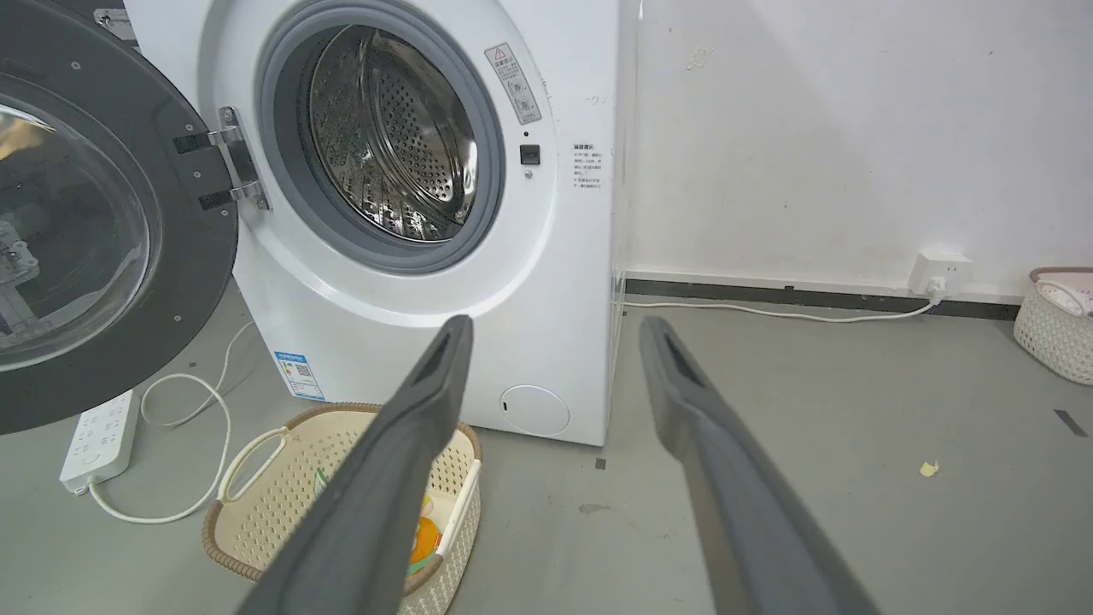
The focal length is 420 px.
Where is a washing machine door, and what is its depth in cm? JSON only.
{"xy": [95, 239], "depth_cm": 44.6}
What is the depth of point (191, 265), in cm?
53.7
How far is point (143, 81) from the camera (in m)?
0.45
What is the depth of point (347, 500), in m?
0.06
